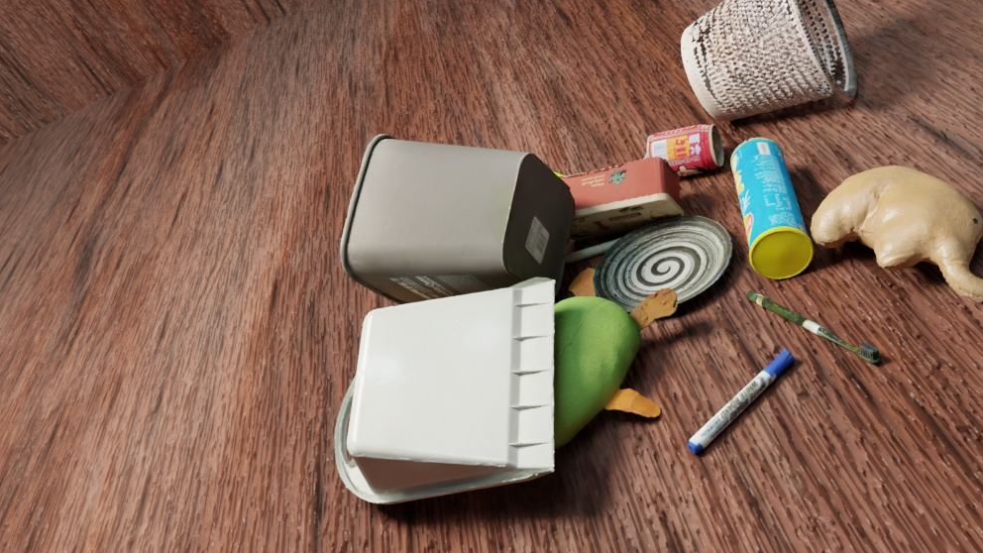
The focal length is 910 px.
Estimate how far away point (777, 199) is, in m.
1.067
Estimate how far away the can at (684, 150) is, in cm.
127.0
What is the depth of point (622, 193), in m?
1.169
